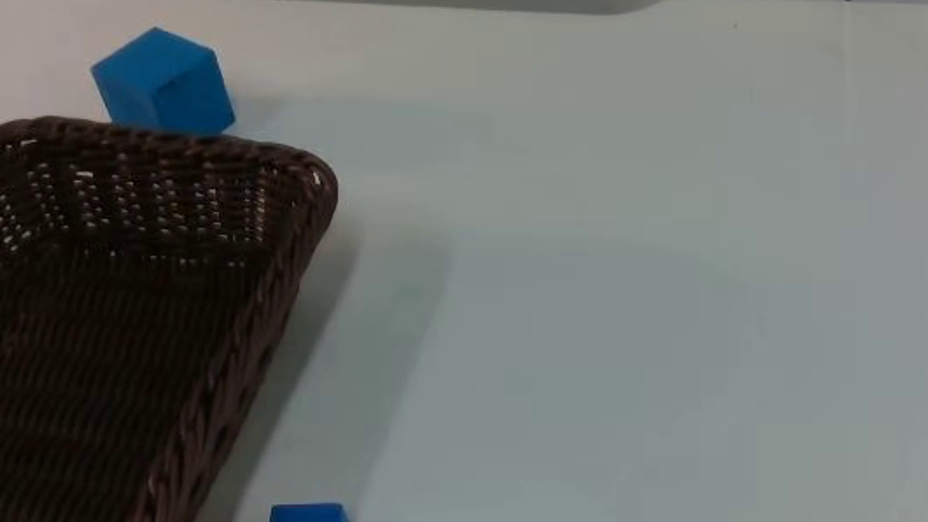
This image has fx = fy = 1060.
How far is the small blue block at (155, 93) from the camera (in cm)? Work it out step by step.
Actual size ~ 6.9 cm
Endpoints: (109, 113), (218, 66)
Apparent size = sqrt((218 - 109)**2 + (113 - 66)**2) = 119 px
Depth = focal length * actual size / apparent size = 1060 * 6.9 / 119 = 61.5 cm
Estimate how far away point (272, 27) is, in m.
0.75
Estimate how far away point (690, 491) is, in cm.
48.2
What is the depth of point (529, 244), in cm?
59.7
